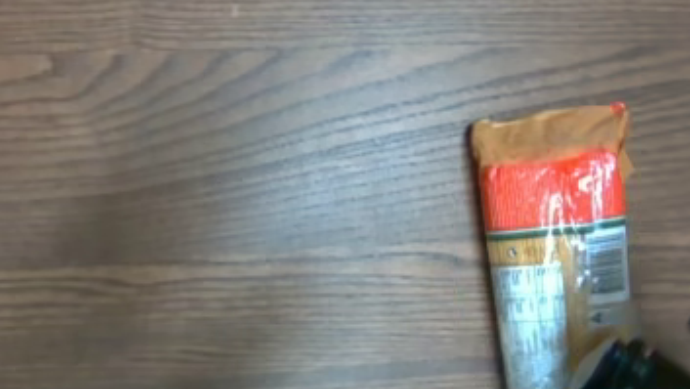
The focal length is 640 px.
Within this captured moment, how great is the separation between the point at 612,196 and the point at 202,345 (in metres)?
0.259

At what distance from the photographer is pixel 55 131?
0.367 metres

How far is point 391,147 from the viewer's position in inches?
15.49

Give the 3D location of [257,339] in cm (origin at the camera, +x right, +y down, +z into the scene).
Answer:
(-5.3, 8.7, 37.7)

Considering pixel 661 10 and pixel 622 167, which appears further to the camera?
pixel 661 10

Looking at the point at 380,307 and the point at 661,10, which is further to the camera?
the point at 661,10

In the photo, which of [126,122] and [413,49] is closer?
[126,122]

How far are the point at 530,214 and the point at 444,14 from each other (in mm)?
134

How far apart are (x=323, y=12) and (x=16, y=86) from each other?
184mm

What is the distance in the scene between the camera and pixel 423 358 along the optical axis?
0.391 metres

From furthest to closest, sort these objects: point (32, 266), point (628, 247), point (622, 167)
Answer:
point (628, 247) → point (622, 167) → point (32, 266)

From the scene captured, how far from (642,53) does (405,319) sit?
22.9 centimetres

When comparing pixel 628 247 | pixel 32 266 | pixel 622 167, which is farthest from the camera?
pixel 628 247

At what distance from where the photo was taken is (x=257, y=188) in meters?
0.381

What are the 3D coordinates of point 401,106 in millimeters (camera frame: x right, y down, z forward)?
(34, -53, 395)

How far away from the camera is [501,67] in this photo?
1.329 feet

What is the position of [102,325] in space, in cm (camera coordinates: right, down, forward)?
(-14.3, 7.7, 36.6)

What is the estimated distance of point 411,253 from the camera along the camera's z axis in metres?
0.392

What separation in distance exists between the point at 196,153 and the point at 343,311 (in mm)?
129

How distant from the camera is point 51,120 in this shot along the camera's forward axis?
367mm

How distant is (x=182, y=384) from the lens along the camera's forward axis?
37.0 centimetres

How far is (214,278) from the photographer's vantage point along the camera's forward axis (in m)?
0.375

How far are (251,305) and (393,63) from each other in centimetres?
17.1
